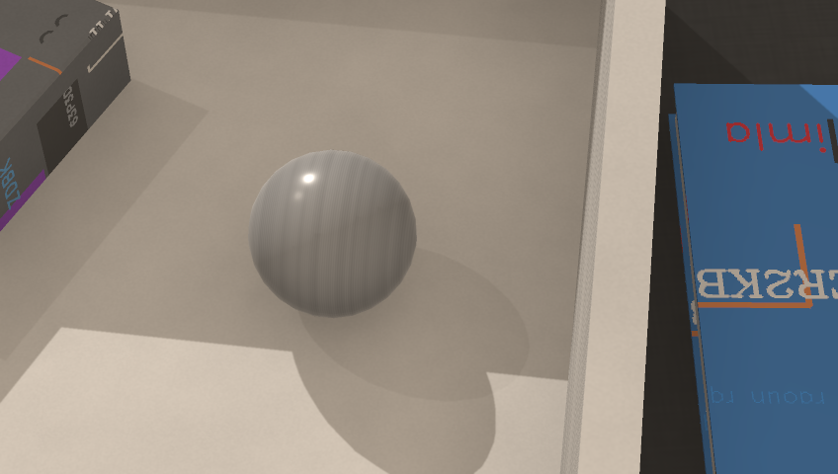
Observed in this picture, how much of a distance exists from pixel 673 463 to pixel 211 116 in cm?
15.4

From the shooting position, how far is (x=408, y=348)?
43.3cm

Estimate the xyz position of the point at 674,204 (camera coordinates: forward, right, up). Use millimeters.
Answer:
(464, 65, 8)

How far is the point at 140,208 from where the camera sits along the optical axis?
1.505 feet

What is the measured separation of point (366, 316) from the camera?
0.44 metres

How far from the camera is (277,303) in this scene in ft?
1.45

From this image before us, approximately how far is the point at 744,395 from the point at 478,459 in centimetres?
6.2

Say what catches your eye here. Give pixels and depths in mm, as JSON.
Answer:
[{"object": "ball", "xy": [332, 233], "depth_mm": 409}]

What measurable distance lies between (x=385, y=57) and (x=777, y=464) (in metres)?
0.16

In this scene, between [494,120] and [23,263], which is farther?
[494,120]

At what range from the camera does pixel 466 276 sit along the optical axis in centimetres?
44.6

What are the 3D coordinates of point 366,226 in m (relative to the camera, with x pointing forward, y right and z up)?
(0.411, -0.012, 0.002)

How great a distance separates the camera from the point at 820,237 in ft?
1.45

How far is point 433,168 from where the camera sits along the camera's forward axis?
1.534ft

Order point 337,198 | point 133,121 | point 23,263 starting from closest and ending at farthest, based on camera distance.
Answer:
1. point 337,198
2. point 23,263
3. point 133,121

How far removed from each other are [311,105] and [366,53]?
0.02 meters

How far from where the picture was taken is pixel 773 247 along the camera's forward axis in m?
0.44

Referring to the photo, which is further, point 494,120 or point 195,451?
point 494,120
